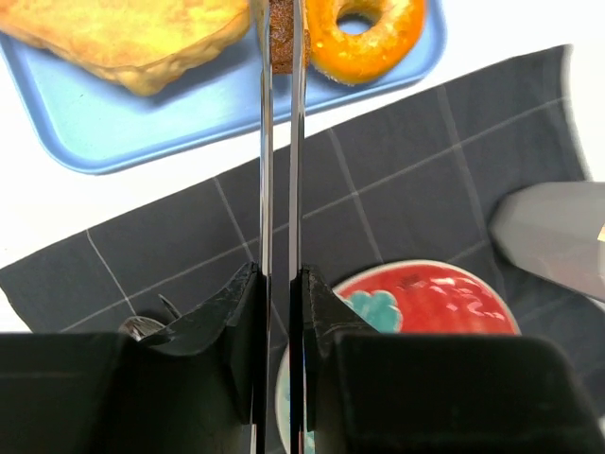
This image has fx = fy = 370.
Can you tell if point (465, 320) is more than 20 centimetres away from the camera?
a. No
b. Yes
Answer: b
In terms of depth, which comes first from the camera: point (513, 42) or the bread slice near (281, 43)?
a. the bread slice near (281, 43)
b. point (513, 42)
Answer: a
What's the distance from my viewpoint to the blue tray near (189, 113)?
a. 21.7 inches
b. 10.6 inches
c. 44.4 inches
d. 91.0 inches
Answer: b
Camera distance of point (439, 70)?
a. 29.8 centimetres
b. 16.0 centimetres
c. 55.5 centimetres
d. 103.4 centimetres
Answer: a
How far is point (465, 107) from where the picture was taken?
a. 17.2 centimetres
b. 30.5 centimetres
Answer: b
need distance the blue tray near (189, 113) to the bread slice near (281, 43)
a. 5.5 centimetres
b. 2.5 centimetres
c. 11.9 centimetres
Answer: c
